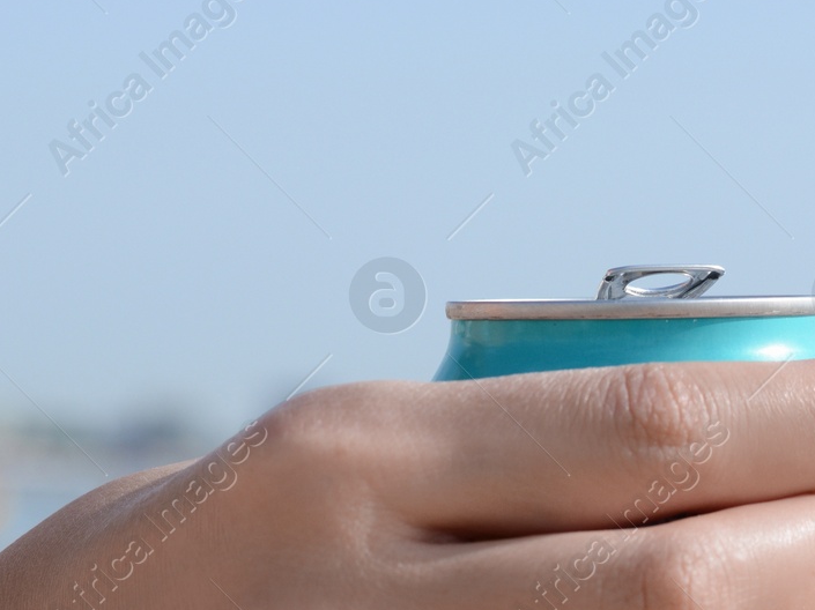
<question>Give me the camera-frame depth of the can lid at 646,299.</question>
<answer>Approximately 27.1 centimetres.</answer>
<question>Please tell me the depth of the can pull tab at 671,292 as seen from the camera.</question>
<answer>Approximately 27.8 centimetres.</answer>
